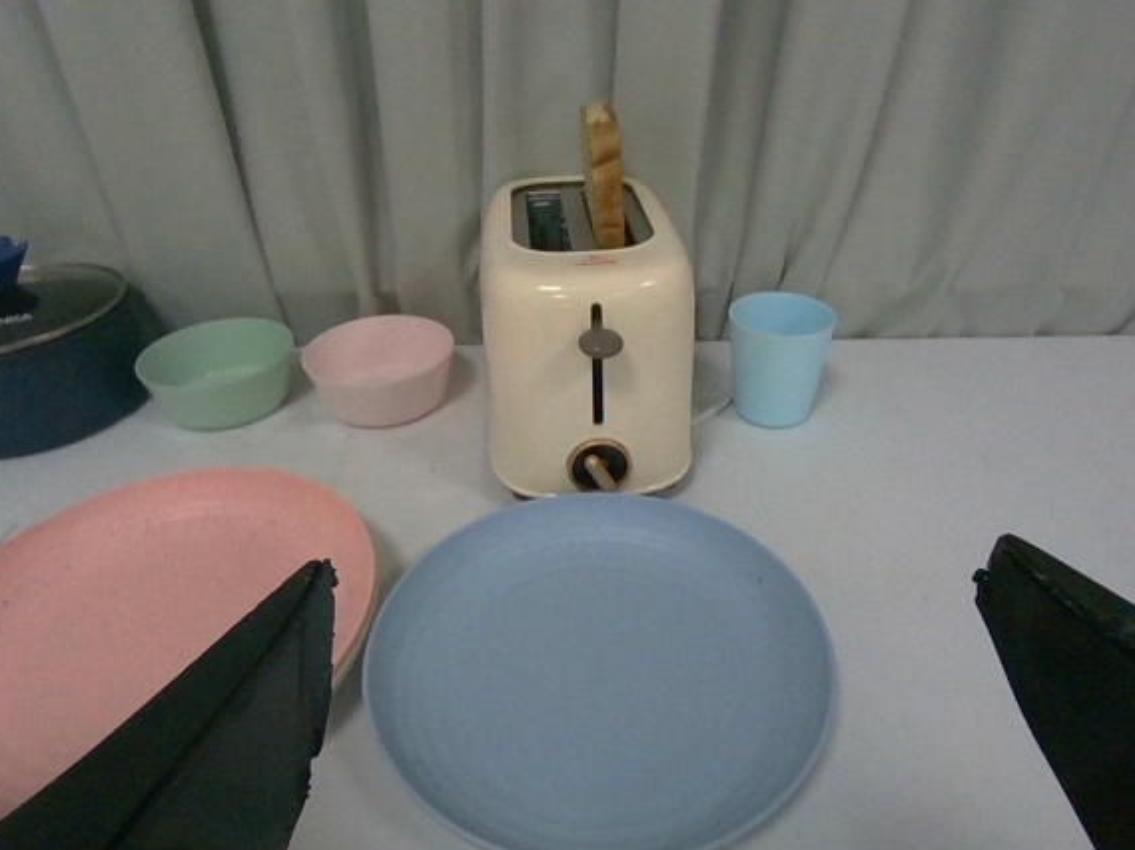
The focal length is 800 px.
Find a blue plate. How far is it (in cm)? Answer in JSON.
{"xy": [603, 671], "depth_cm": 39.7}
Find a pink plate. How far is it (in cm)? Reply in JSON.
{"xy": [88, 611], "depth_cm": 43.7}
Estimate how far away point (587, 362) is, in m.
0.455
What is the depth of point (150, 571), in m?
0.464
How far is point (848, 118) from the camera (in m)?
0.579
